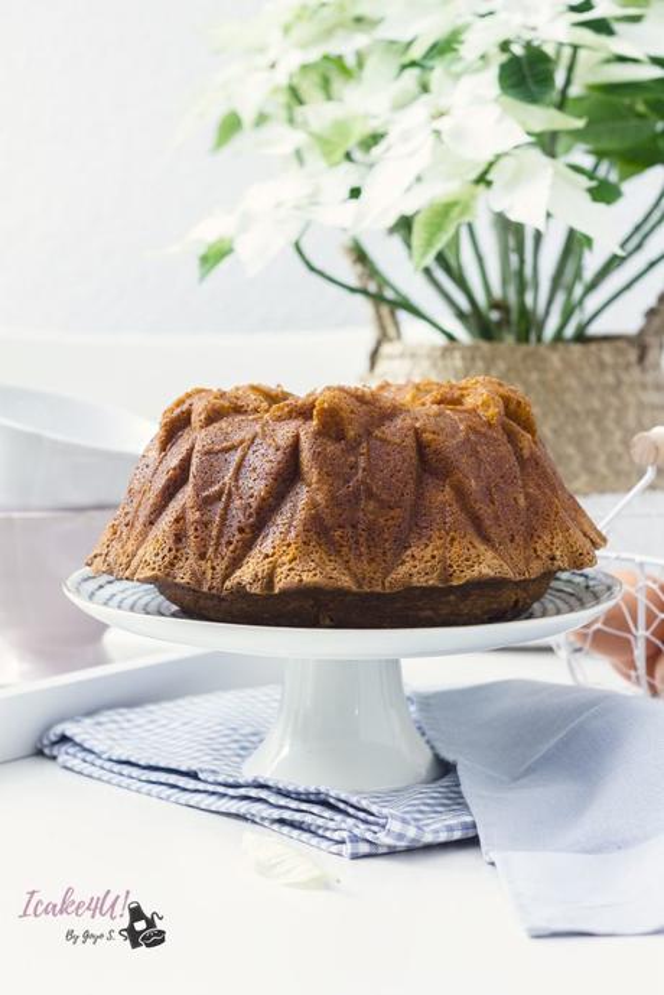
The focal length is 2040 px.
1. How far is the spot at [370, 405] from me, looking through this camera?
~0.987m
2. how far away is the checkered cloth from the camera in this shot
~1.006m
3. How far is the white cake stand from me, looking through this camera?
~1.020m
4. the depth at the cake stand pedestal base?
~1.016m
